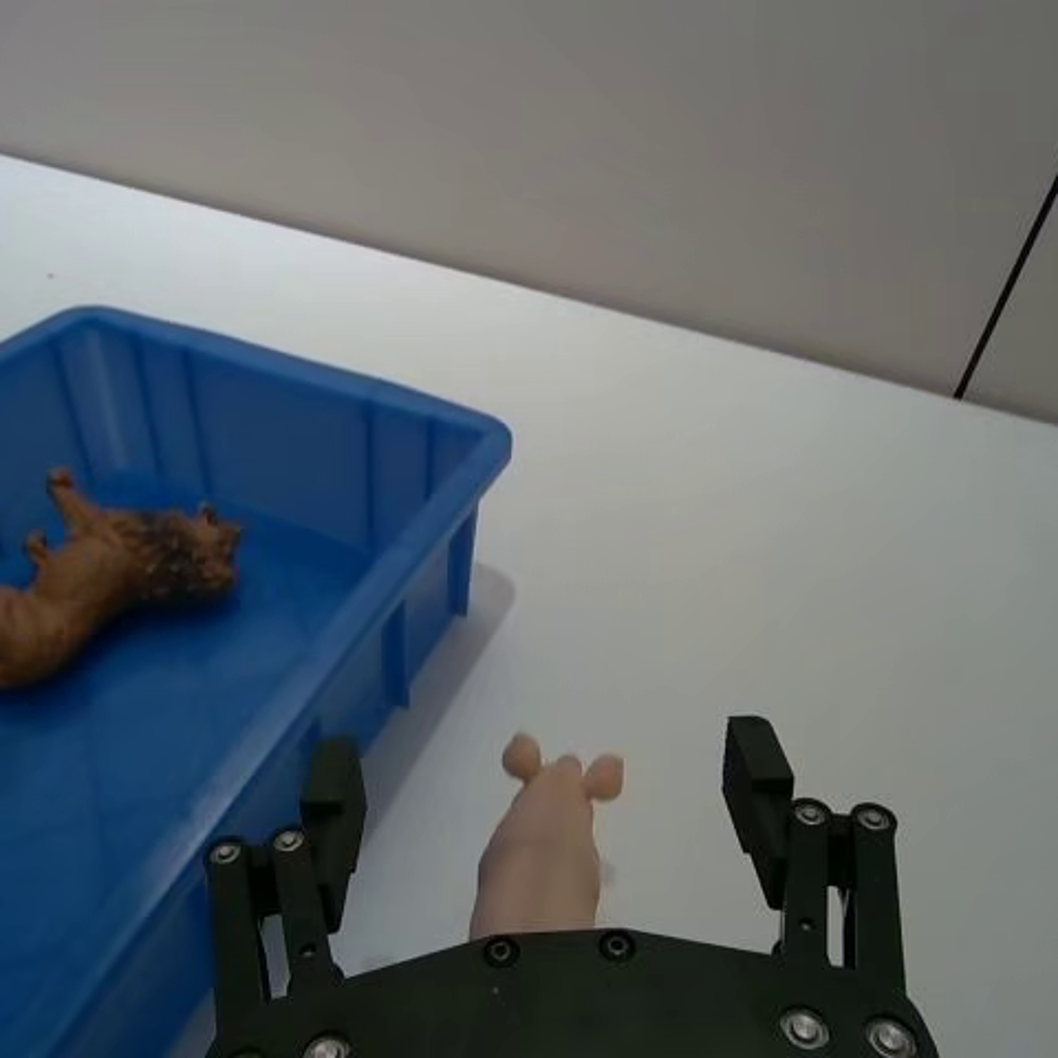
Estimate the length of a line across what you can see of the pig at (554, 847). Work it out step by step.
Real size ≈ 2.8 cm
Edges: (491, 835), (599, 856)
Size in pixels = sqrt((599 - 491)^2 + (856 - 835)^2) = 110 px
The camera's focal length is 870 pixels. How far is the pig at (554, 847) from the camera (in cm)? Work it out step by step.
Distance from the camera = focal length * real size / size in pixels = 870 * 2.8 / 110 = 22.1 cm
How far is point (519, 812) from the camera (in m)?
0.223
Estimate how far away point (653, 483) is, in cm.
40.7
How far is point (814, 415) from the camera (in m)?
0.462
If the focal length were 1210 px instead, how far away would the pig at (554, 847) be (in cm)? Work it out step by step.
Distance from the camera = focal length * real size / size in pixels = 1210 * 2.8 / 110 = 30.8 cm
